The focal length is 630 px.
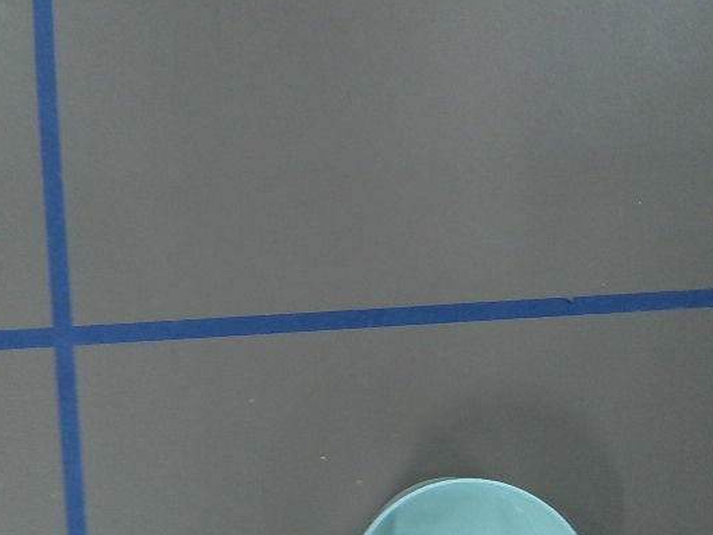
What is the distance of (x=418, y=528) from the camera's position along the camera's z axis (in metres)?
0.33

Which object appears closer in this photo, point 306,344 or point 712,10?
point 306,344

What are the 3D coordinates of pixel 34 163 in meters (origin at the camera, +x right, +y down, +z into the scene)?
(-0.168, -0.054, 0.328)

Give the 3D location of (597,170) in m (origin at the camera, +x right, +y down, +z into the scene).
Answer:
(0.131, -0.053, 0.344)

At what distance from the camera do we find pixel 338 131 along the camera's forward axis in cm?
33.7

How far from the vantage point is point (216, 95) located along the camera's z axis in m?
0.34

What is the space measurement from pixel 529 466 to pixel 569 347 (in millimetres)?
68

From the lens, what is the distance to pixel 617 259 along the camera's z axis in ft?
1.12

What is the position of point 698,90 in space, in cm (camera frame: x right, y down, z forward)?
(18.9, -9.7, 35.0)

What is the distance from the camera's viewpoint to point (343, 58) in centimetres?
33.9

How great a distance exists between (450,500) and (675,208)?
0.20 metres

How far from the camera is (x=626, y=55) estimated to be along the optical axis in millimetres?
349

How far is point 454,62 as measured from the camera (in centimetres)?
34.2

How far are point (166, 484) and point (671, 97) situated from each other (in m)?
0.34

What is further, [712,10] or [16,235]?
[712,10]

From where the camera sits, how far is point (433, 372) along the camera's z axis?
33.2 cm

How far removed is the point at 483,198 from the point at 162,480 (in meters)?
0.23

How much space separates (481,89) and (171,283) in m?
0.20

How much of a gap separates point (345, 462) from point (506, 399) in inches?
3.63

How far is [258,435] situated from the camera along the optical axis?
326 mm
